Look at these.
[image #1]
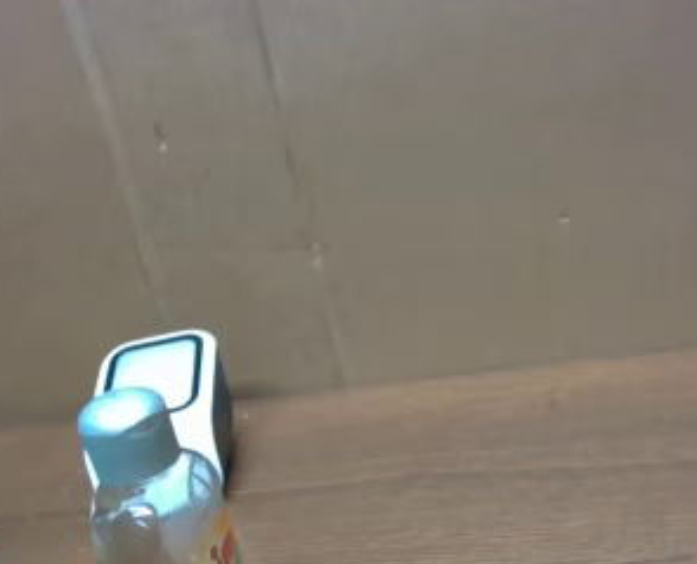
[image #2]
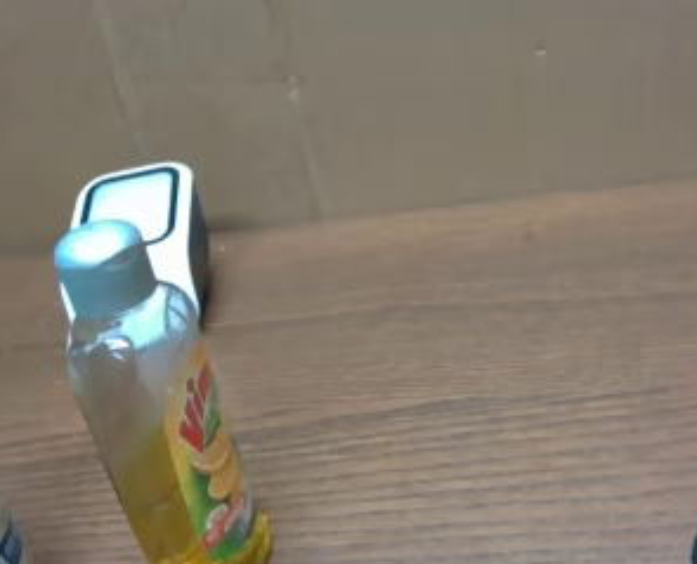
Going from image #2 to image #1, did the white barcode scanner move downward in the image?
Yes.

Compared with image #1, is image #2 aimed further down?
Yes.

